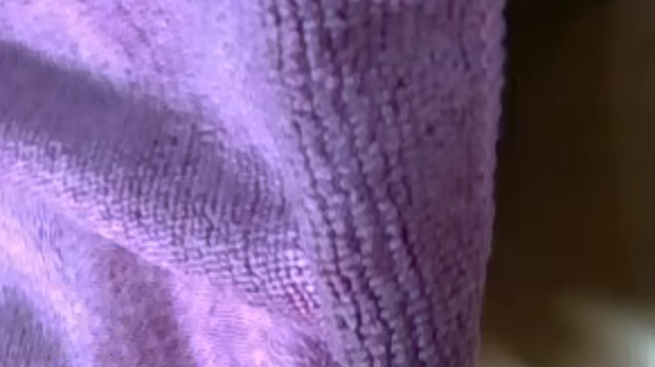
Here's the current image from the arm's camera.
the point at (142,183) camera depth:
5 in.
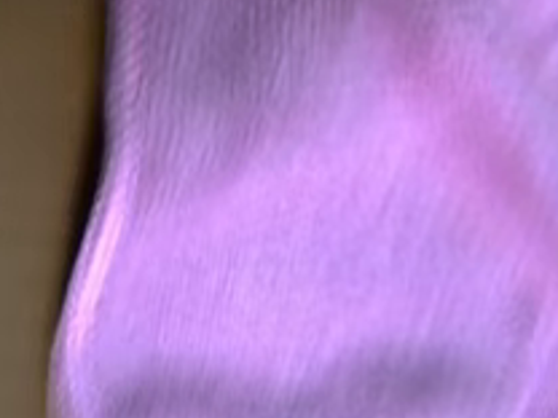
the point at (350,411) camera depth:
8 in.
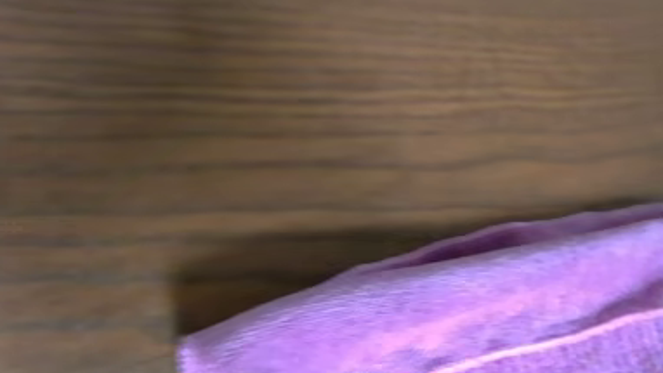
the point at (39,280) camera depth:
7 in.
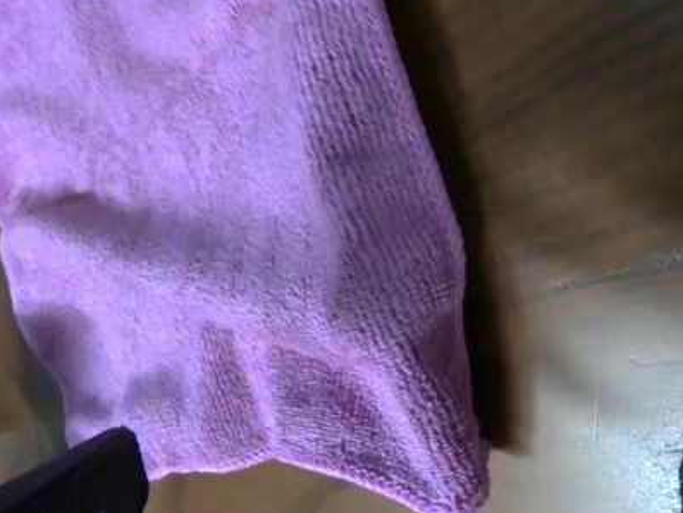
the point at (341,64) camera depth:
5 in.
